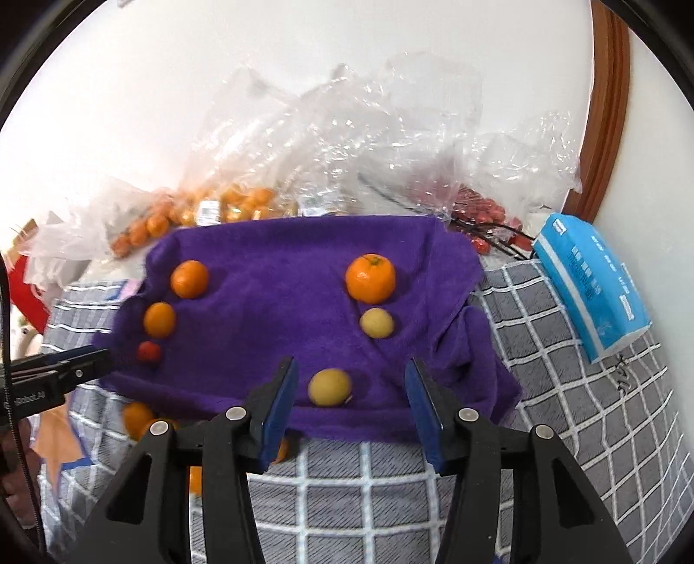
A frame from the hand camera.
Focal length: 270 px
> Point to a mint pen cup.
I can't answer that: there isn't a mint pen cup in the photo.
